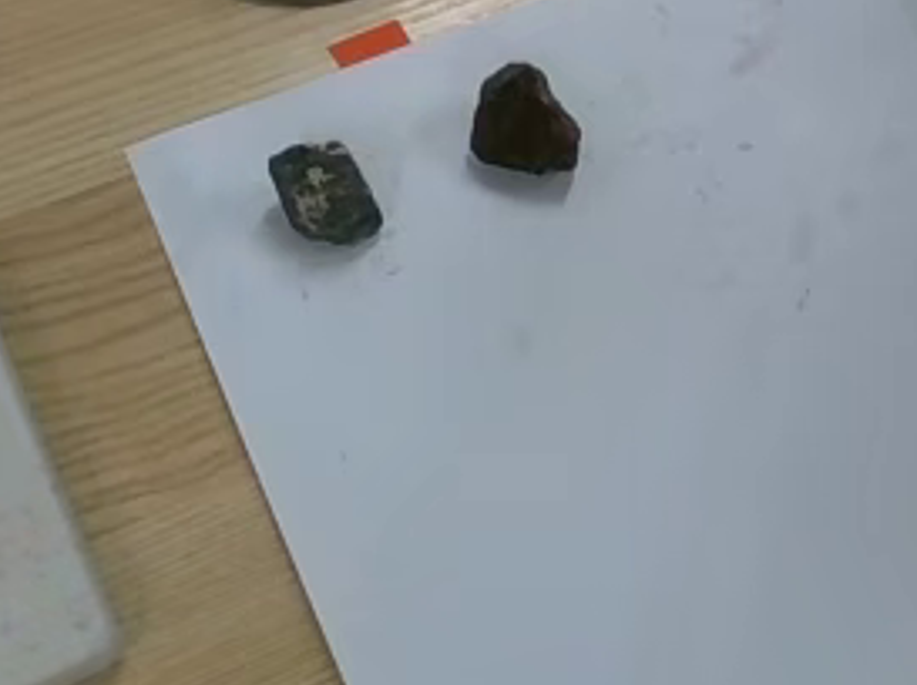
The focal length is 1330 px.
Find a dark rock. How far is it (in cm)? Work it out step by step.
Location: (327, 196)
Edge pixels: (300, 146), (348, 242)
Apparent size = sqrt((348 - 300)^2 + (242 - 146)^2) = 107 px
True size ≈ 2.6 cm
Depth = focal length * true size / apparent size = 1330 * 2.6 / 107 = 32.3 cm
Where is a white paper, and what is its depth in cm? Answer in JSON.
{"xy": [683, 562], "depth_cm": 29.2}
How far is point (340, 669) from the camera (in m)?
0.28
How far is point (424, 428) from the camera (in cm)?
30.2
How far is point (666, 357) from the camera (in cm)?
31.0
